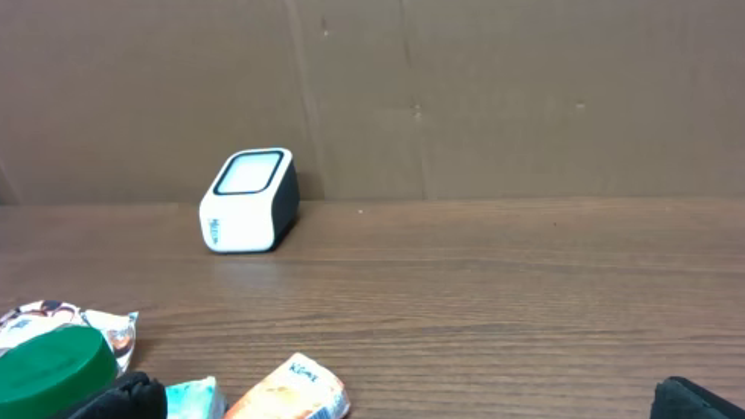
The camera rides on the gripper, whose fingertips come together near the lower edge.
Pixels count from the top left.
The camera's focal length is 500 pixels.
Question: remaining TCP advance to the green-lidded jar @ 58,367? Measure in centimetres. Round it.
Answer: 15 centimetres

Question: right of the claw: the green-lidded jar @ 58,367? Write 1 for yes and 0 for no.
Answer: 0

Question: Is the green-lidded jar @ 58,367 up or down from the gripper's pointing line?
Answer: down

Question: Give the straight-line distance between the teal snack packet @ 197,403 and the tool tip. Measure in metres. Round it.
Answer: 0.28 metres

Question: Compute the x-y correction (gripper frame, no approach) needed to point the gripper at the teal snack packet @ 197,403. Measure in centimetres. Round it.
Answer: left: 14 centimetres / down: 17 centimetres

